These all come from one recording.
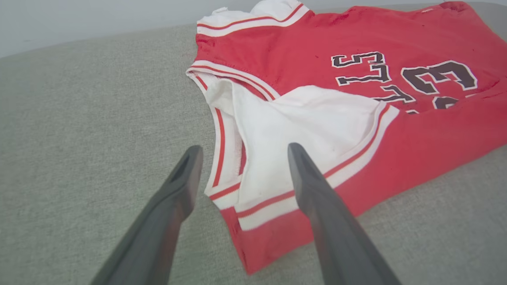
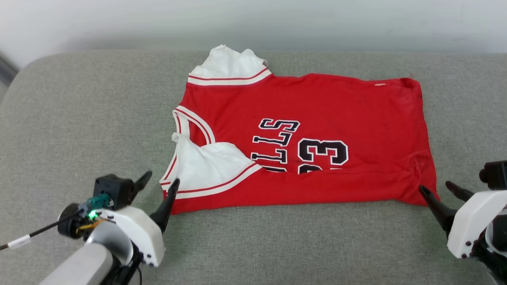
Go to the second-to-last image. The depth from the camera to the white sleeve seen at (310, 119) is 17 cm.
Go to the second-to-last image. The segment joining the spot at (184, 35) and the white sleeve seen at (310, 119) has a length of 22 cm.
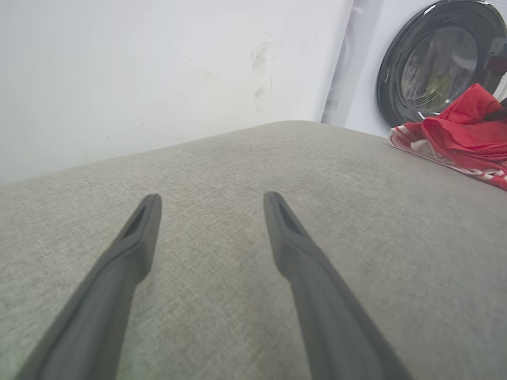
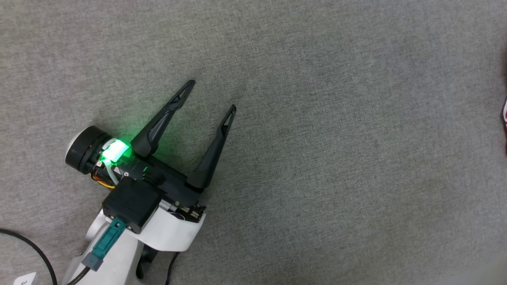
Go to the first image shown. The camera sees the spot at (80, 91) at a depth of 22 cm.
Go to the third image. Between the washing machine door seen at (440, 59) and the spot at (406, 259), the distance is 96 cm.
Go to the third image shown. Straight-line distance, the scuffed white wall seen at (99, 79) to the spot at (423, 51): 94 cm.
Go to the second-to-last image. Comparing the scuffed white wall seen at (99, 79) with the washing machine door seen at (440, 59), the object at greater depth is the washing machine door.
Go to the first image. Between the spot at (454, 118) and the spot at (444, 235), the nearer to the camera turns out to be the spot at (444, 235).
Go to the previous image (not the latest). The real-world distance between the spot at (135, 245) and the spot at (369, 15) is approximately 100 cm.
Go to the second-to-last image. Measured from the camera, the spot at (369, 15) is 81 cm away.
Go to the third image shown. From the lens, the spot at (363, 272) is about 16 cm away.
